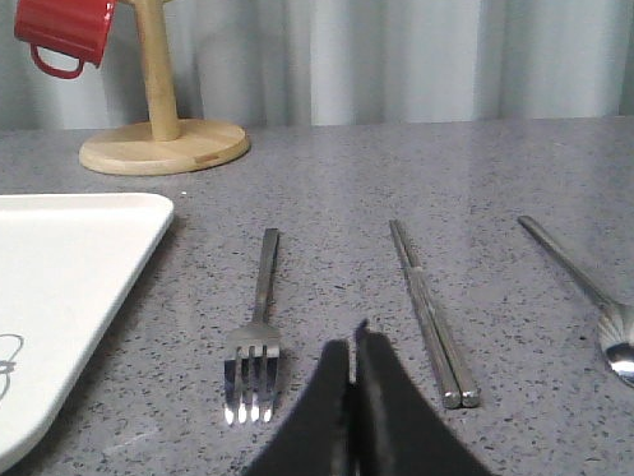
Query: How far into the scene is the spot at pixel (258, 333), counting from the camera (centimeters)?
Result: Looks like 28.6 centimeters.
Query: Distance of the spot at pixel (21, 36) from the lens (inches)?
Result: Somewhere near 20.2 inches.
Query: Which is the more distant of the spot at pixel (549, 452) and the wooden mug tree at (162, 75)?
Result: The wooden mug tree at (162, 75), I'd say.
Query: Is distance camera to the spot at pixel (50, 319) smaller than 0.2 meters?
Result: no
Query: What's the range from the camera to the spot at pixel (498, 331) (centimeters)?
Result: Its depth is about 30.2 centimeters.
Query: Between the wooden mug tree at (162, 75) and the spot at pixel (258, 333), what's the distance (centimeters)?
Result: Looks like 35.6 centimeters.
